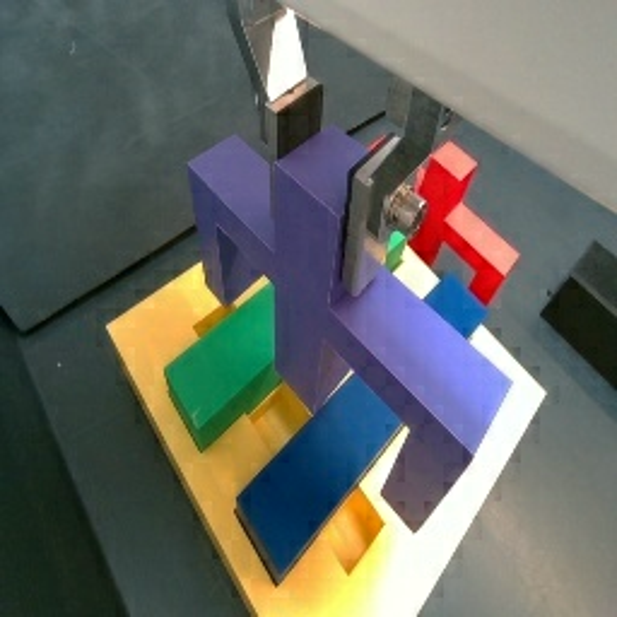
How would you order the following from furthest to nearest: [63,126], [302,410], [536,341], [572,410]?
[536,341] > [572,410] > [63,126] > [302,410]

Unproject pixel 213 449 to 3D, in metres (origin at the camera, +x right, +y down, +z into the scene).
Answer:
(-0.054, 0.064, 0.233)

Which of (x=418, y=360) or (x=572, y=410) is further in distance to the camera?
(x=572, y=410)

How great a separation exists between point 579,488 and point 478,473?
0.132 m

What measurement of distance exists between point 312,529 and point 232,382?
7.7 cm

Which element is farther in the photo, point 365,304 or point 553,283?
point 553,283

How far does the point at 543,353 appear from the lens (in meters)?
0.368

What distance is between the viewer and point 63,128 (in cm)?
30.7

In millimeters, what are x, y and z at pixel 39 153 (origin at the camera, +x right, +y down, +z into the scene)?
(-209, -95, 299)

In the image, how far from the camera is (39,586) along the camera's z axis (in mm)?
176

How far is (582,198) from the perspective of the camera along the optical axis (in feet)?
1.619

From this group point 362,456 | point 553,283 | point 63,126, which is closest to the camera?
point 362,456

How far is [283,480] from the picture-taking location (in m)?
0.202

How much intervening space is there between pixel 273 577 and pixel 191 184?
15.8cm

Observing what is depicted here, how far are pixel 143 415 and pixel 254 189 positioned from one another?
185 mm

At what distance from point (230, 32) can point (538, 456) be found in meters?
0.414

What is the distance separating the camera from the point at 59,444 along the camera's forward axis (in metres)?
0.274

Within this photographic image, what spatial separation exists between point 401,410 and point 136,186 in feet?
0.981

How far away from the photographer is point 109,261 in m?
0.336

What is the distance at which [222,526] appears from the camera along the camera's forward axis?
21.4 centimetres

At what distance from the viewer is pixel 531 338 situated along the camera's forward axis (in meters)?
0.375

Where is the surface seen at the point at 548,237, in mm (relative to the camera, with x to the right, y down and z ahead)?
(297, -66, 449)
